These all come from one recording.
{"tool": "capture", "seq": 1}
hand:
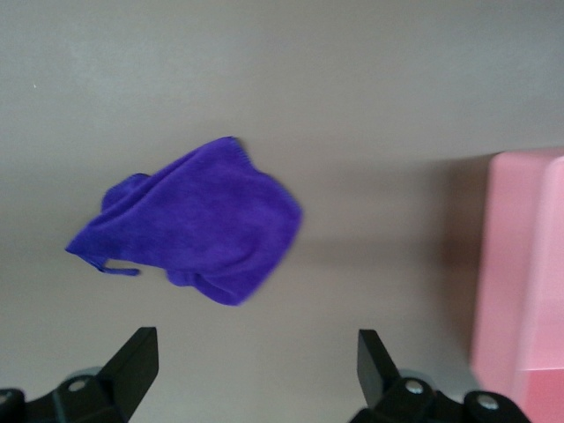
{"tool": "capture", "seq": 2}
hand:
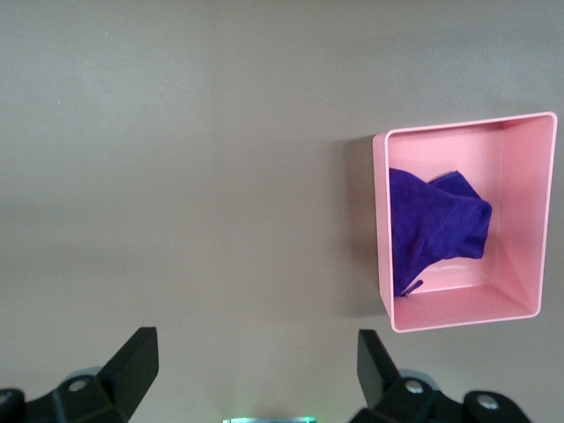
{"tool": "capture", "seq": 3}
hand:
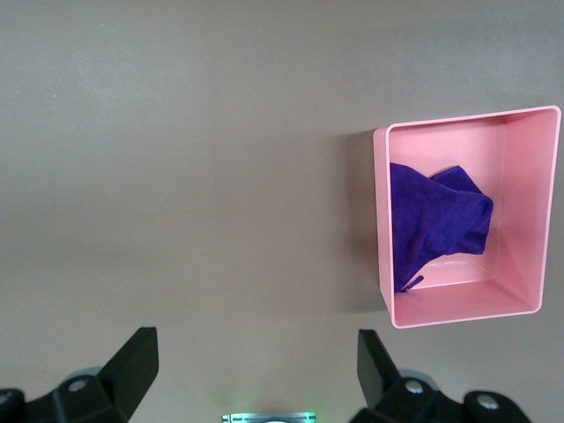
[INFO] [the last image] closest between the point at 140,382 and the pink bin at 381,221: The point at 140,382
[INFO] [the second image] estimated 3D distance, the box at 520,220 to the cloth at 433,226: 0.142 m
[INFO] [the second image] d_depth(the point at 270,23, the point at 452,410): 0.421 m
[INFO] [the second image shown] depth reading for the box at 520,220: 0.566 m
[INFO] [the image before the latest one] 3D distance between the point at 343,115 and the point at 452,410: 0.510 m
